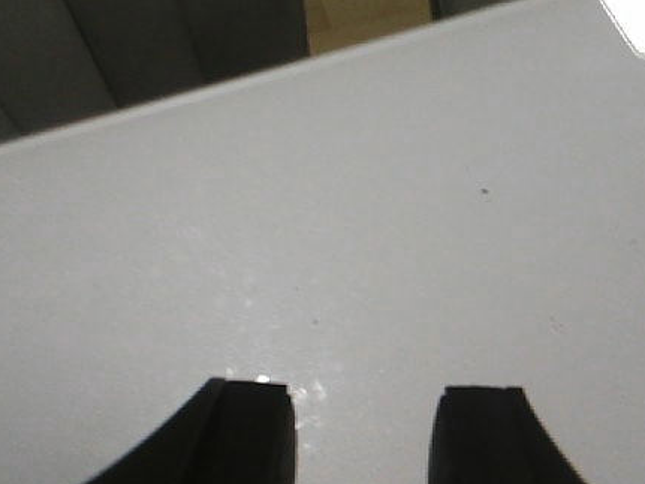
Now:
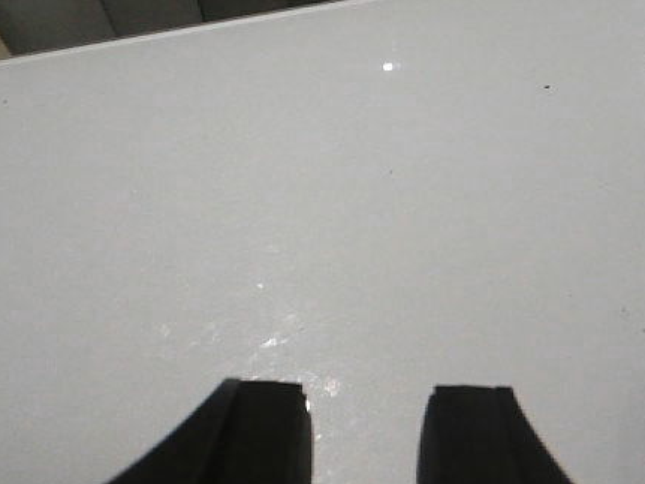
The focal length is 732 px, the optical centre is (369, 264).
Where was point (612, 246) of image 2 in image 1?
[562, 405]
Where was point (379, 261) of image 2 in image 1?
hidden
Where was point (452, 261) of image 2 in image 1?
[378, 437]
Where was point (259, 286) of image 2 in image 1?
out of view
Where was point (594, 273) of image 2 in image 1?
hidden
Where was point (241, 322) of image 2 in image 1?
out of view
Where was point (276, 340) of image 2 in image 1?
out of view
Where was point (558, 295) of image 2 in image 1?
hidden
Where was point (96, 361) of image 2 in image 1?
out of view
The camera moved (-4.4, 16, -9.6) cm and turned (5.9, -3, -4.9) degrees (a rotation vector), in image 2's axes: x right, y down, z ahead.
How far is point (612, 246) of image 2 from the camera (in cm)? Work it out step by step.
In image 1: (562, 405)
Lens distortion: small
Corrected for the turn = (562, 405) rotated by (-5.9, 3, 4.9) degrees = (593, 506)
Disparity in y = 506 − 246 = 260 px
Pixels from centre = 506 − 264 = 242 px
Depth = (focal length × move down − pixels from centre × move ahead) / disparity = (732 × 16 − 242 × (-9.6)) / 260 = (11712 − (-2323.2)) / 260 = 14035.2 / 260 = 54.0 cm
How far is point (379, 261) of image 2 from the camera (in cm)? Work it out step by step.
In image 1: hidden, so can't triangulate
Depth by eye ≈ 55.1 cm
